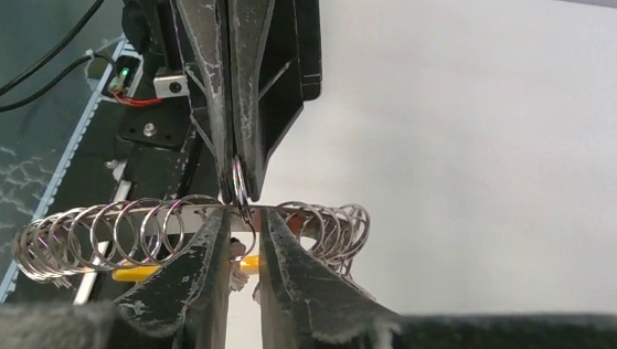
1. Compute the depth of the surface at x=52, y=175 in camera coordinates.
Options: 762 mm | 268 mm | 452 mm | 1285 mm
452 mm
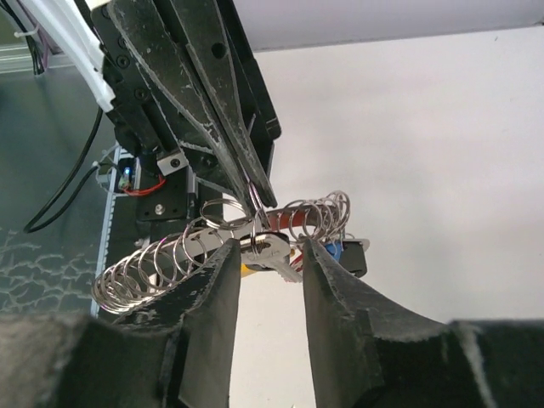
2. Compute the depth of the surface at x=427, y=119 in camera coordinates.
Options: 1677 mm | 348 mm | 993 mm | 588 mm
588 mm
